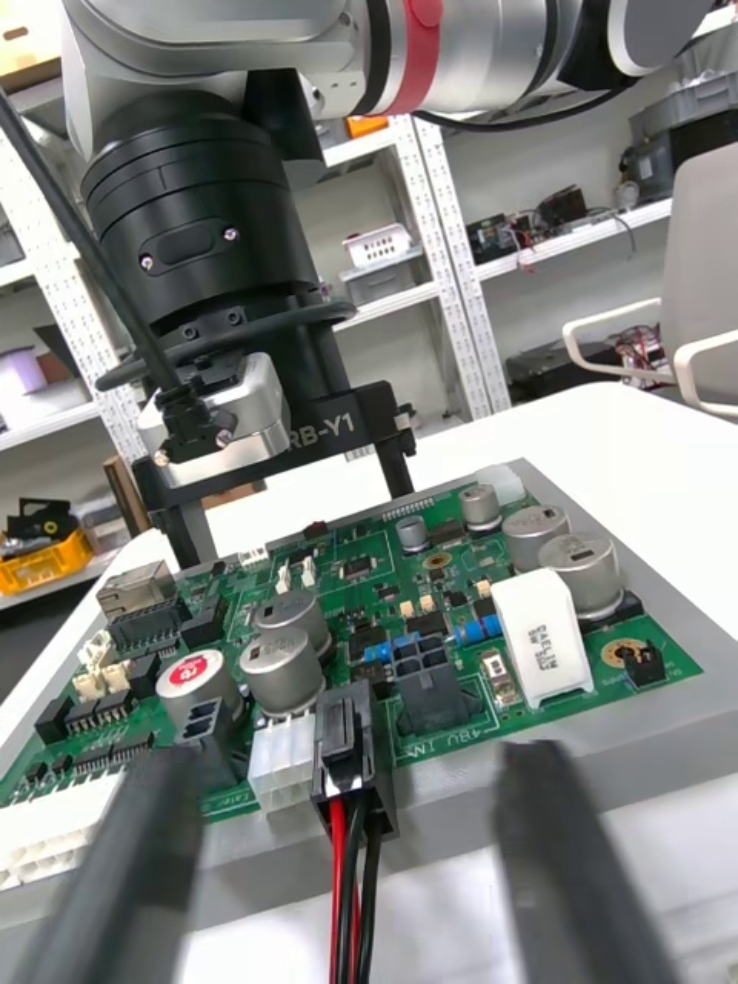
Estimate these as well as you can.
Input: I'd like to know the width of the white block @ x=538, y=631. Answer in inches. Number only.
Output: 0.6
Input: distance camera the board @ x=462, y=615
Answer in inches. Number only.
Output: 7.0
Input: In the real world, how long is the white block @ x=538, y=631 in inches? Number only.
Output: 1.1
Input: Next, the distance between the board @ x=462, y=615 and the white block @ x=538, y=631. Answer in inches. Number only.
Output: 2.0
